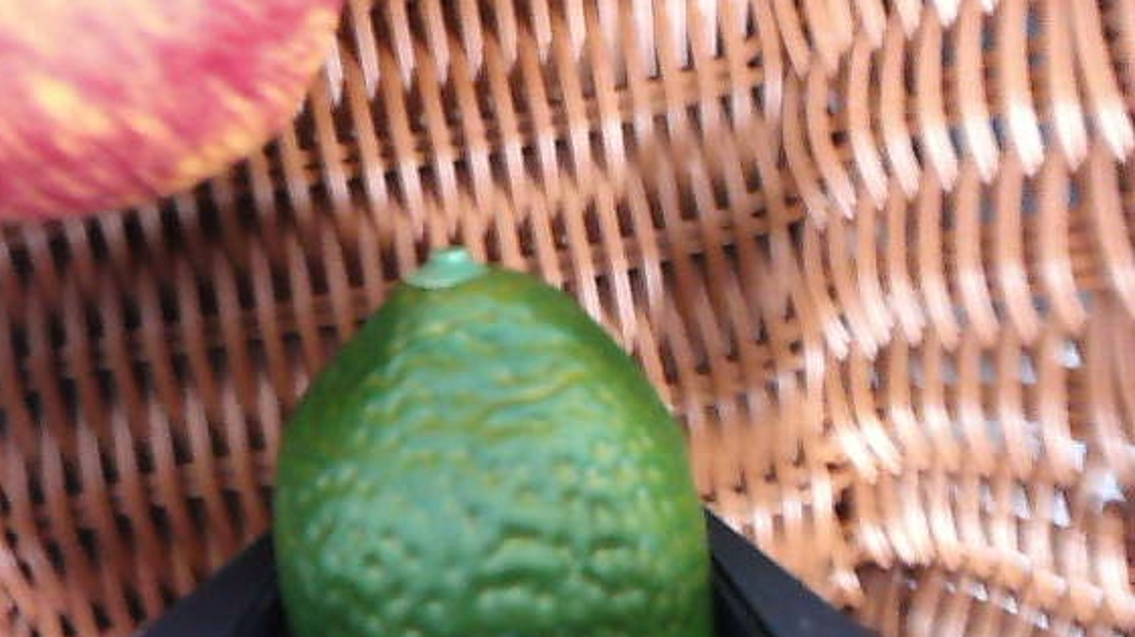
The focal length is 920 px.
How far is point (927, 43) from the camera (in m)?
0.12
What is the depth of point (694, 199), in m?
0.15
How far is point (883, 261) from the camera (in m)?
0.14
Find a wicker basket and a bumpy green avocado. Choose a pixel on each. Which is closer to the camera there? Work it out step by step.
Wicker basket: at (893, 227), depth: about 13.1 cm
Bumpy green avocado: at (498, 553), depth: about 8.3 cm
Compare the depths: 8.3 < 13.1
Answer: bumpy green avocado
